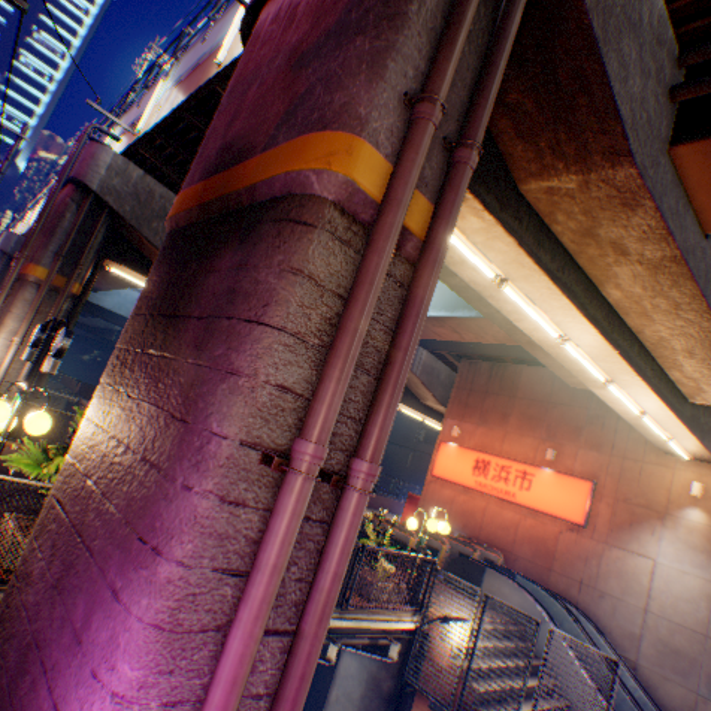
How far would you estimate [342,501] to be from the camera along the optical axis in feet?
11.0

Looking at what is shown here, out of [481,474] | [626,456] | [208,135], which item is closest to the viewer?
[208,135]

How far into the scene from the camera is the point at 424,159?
3.55 meters

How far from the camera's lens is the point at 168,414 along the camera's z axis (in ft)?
11.7

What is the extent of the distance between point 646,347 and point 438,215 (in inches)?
330

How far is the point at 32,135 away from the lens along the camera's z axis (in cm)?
6257

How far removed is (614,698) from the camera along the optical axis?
13112 millimetres

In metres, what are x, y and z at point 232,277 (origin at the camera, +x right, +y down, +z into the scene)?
(-0.97, -0.62, 3.68)

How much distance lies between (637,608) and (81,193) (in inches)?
848

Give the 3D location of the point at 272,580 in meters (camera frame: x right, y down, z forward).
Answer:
(-0.51, 1.35, 2.90)

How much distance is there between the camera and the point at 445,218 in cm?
378

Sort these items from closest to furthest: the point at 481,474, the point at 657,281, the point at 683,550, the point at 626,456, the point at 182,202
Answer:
the point at 182,202 < the point at 657,281 < the point at 683,550 < the point at 626,456 < the point at 481,474

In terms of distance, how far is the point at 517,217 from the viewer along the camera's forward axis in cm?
660

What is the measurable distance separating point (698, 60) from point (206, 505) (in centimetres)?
753

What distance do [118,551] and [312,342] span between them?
1.98 metres

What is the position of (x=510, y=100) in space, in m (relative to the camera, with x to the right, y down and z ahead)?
(1.77, -2.94, 5.52)

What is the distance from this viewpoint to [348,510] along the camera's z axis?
333 cm

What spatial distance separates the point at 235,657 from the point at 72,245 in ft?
48.9

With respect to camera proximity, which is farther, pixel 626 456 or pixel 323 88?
pixel 626 456

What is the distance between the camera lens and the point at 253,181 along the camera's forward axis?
156 inches

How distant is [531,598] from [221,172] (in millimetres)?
13712

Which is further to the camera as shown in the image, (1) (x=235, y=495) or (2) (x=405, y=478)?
(2) (x=405, y=478)

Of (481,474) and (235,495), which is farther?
(481,474)
